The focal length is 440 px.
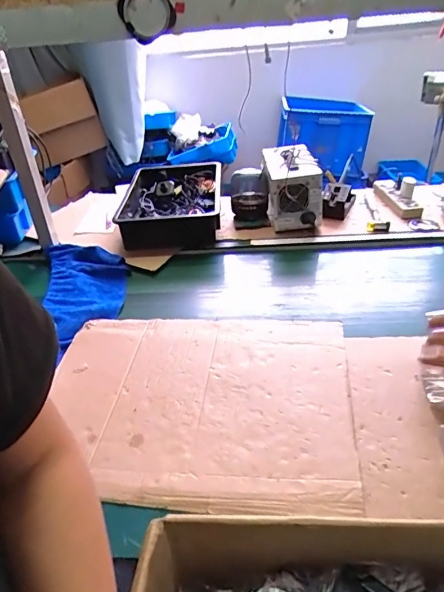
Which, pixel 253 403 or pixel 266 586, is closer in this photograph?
pixel 266 586

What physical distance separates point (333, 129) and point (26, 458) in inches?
69.50

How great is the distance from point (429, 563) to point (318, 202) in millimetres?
773

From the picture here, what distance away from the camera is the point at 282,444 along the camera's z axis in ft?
2.122

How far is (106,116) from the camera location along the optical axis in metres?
1.899

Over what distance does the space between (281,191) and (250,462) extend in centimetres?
62.9

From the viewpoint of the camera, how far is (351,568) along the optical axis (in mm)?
476

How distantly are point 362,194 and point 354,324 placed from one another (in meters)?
0.464

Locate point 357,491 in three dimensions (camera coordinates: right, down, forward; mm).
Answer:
(174, 250, 577)

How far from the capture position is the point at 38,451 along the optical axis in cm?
32.7

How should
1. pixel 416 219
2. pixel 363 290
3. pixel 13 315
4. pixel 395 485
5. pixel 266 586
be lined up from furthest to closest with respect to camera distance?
pixel 416 219 → pixel 363 290 → pixel 395 485 → pixel 266 586 → pixel 13 315

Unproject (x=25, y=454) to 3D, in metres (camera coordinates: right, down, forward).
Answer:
(-0.143, 0.115, 0.320)

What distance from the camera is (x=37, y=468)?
321mm

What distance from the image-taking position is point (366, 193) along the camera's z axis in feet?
3.820

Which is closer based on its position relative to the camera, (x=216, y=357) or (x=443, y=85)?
(x=216, y=357)

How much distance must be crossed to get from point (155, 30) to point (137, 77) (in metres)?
1.488

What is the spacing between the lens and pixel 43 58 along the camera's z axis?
6.046 ft

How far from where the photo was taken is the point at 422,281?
916 mm

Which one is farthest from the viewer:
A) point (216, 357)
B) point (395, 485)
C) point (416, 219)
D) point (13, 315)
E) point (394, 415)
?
point (416, 219)

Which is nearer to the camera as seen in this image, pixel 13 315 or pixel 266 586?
pixel 13 315

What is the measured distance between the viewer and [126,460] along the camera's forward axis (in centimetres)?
64.5

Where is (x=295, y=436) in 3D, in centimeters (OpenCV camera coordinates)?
(10.7, 20.5, 65.3)

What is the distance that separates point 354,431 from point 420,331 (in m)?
0.263
